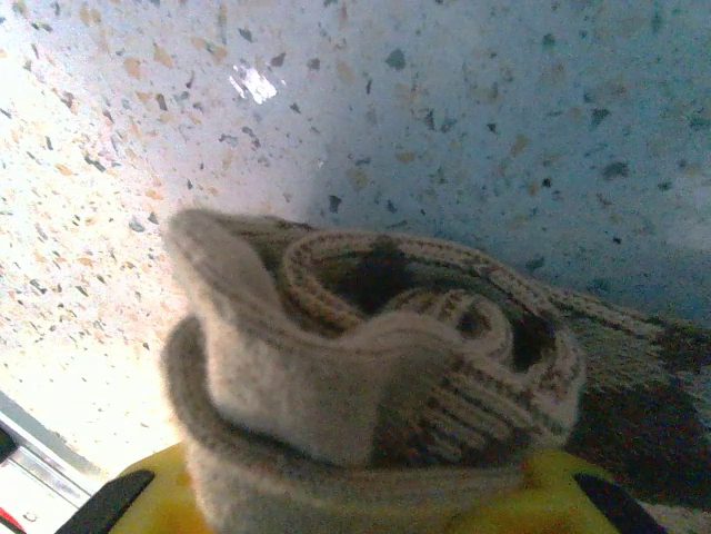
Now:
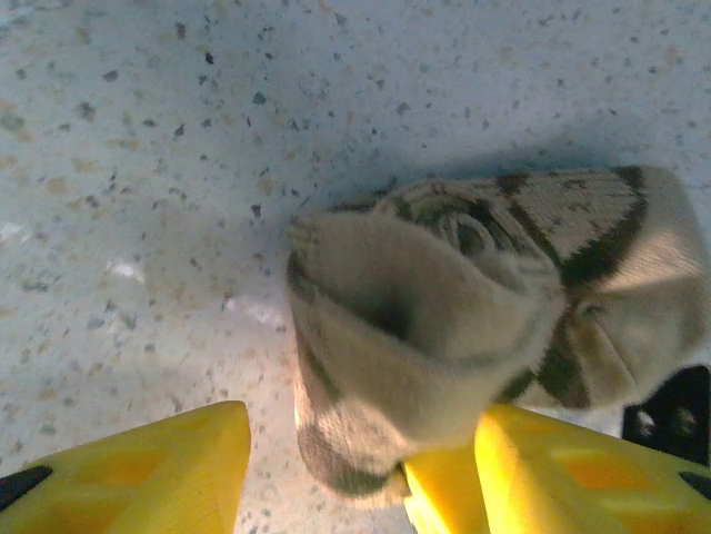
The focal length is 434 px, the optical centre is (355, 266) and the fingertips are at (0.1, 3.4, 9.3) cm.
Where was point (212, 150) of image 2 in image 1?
[309, 104]
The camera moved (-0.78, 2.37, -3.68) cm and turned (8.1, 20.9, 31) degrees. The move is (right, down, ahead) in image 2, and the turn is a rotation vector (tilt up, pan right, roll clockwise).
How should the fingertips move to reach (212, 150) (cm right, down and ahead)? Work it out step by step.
Match in image 1: (309, 104)
Lens distortion: small
Without the rotation = (309, 104) rotated by (-8.1, -20.9, -31) degrees = (74, 247)
Parallax in x = 74 - 212 = -138 px
Pixels from centre = 74 - 355 = -281 px
Depth = (focal length * move right - pixels from centre * move ahead) / parallax = (434 * (-0.78) - (-281) * (-3.68)) / (-138) = (-338.52 - 1034.08) / (-138) = -1372.6 / (-138) = 9.9 cm
Right of the camera = (x - centre x) * depth / focal length = (212 - 355) * 9.9 / 434 = -3.3 cm
Down from the camera = (y - centre y) * depth / focal length = (150 - 266) * 9.9 / 434 = -2.6 cm
From the fingertips = (right, down, depth) - fingertips = (-3.3, -2.6, 9.9) - (0.1, 3.4, 9.3) = (-3.4, -6.0, 0.6) cm
Between the fingers? no
